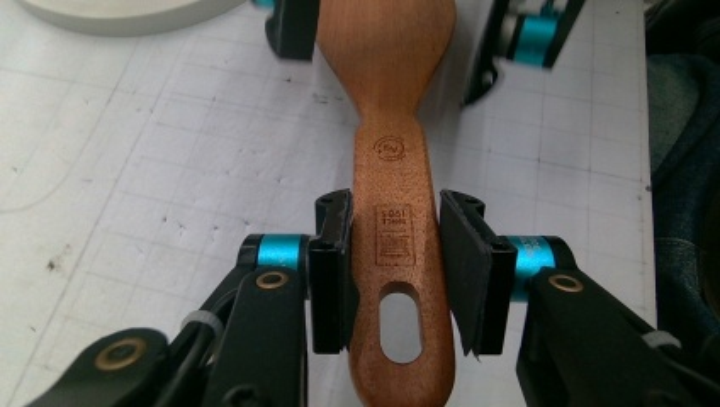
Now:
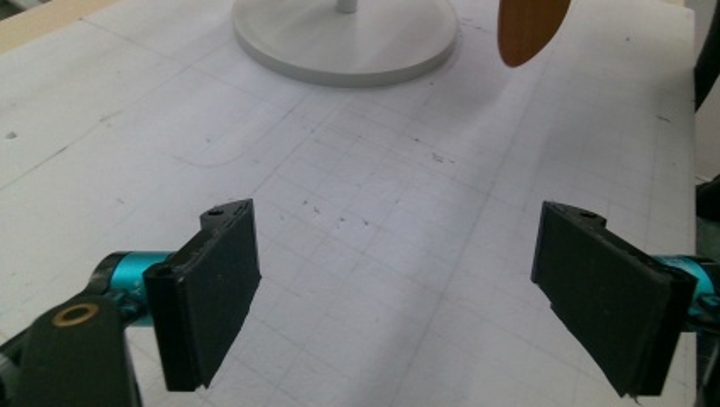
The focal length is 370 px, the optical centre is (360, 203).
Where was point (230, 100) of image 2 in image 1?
[28, 98]
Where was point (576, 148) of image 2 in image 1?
hidden
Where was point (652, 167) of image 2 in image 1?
[592, 25]
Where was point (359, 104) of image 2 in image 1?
[203, 49]
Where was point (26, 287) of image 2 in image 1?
out of view
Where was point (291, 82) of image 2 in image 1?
[105, 42]
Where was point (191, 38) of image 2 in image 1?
out of view
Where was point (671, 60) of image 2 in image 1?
out of view
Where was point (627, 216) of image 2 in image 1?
[566, 108]
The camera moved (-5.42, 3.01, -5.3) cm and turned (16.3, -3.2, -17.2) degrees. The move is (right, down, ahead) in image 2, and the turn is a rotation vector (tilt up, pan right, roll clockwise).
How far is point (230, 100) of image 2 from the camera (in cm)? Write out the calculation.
Match in image 1: (28, 98)
Lens distortion: small
With the camera's turn undone = (28, 98) rotated by (-16.3, 3.2, 17.2) degrees = (110, 127)
Shift in x = 110 - 230 = -120 px
Pixels from centre = 110 - 360 = -250 px
Depth = (focal length · move right - pixels from centre · move ahead) / shift = (370 · (-5.42) - (-250) · (-5.3)) / (-120) = (-2005.4 - 1325) / (-120) = -3330.4 / (-120) = 27.8 cm
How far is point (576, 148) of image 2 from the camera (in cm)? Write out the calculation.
Match in image 1: hidden, so can't triangulate
Depth by eye ≈ 26.8 cm
